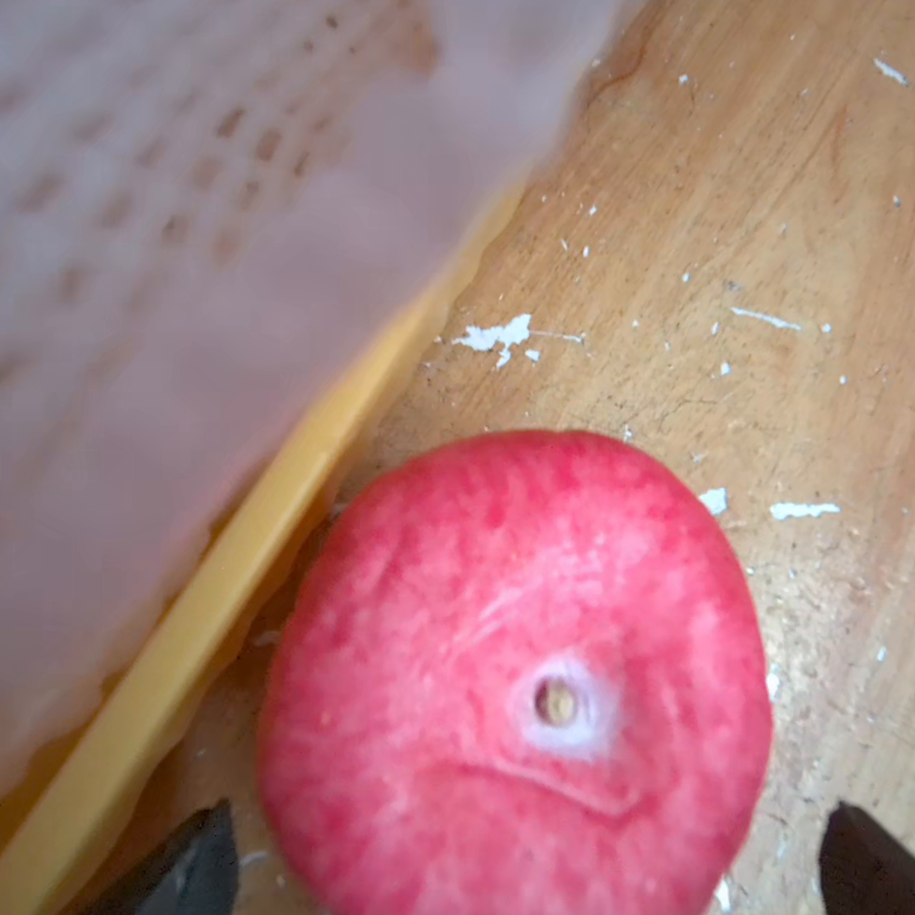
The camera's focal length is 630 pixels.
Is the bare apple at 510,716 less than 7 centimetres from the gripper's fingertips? yes
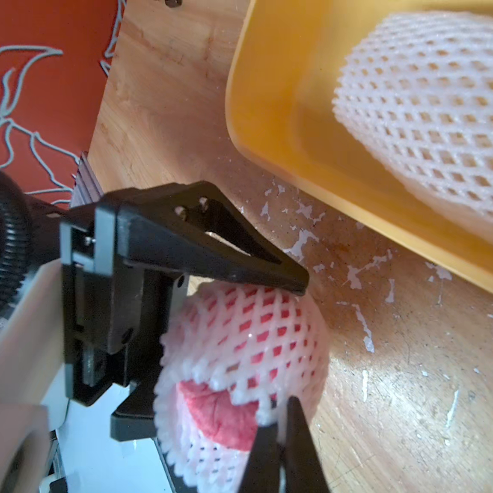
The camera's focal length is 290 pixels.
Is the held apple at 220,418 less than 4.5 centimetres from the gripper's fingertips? yes
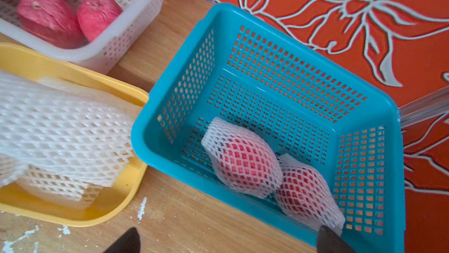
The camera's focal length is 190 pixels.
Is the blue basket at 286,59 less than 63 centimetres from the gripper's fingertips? yes
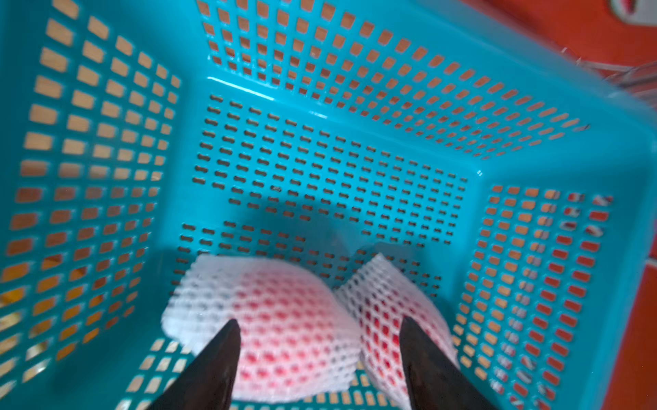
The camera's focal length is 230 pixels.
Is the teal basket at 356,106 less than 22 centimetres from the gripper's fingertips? yes
